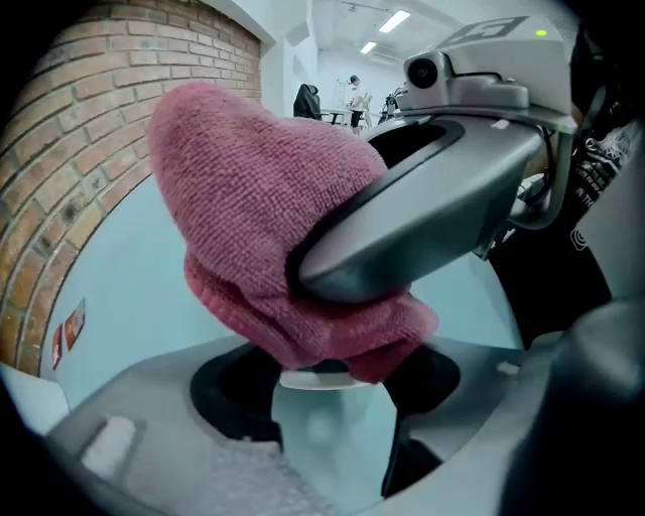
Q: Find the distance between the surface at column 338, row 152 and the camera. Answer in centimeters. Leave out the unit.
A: 4.2
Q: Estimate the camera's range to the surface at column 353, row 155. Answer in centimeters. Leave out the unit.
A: 4.5
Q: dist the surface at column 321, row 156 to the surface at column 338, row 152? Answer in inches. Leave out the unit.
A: 0.3
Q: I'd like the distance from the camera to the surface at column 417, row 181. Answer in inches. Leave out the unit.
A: 1.6
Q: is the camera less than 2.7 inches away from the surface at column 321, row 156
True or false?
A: true
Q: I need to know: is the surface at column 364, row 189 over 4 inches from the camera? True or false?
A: false
